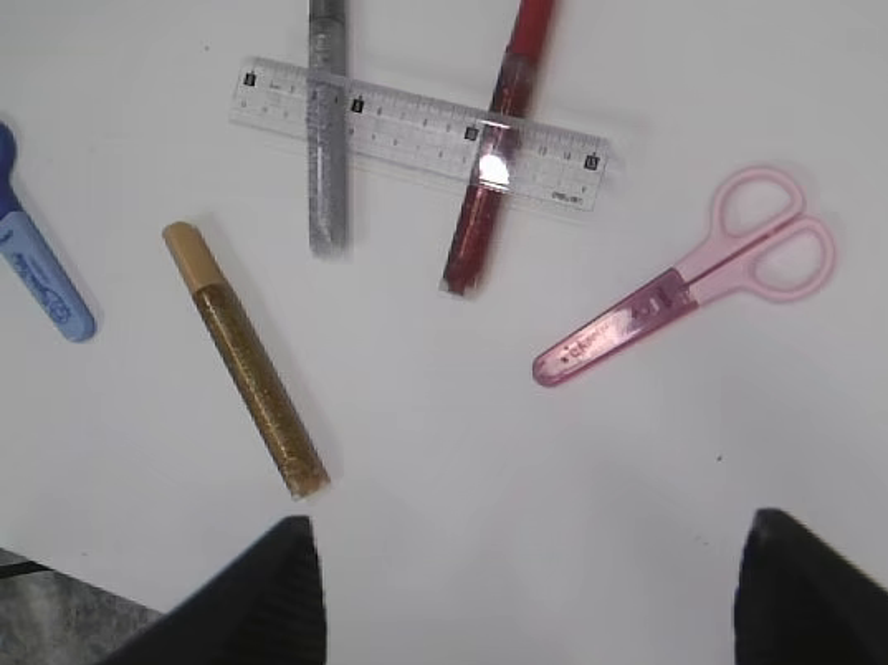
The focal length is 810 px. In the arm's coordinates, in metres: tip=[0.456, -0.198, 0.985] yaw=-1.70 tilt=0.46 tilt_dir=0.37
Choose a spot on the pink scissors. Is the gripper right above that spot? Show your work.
Pink scissors: pixel (678, 300)
Going straight down, the gripper lands at: (632, 415)
Offset right in the image: about 0.017 m
Offset up in the image: about 0.045 m
Image right, in the arm's axes = (cos(yaw), sin(yaw)) = (cos(-1.70), sin(-1.70)) = (-0.129, -0.992)
Image up, in the arm's axes = (-sin(yaw), cos(yaw)) = (0.992, -0.129)
Move = offset right * image right + offset up * image up = 0.017 * (-0.129, -0.992) + 0.045 * (0.992, -0.129) = (0.042, -0.023) m
Target = tip + move = (0.456, -0.198) + (0.042, -0.023) = (0.498, -0.221) m
Length of the move = sqrt(0.042^2 + (-0.023)^2) = 0.048 m
Lined up (within 0.02 m)? 0.048 >= 0.02, so no
